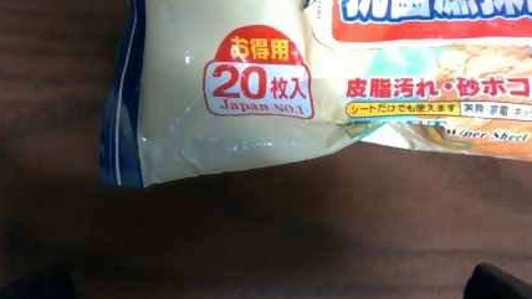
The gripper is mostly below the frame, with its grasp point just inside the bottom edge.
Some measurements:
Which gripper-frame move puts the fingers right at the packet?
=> 5.4 cm to the right, 4.6 cm up, 6.3 cm forward
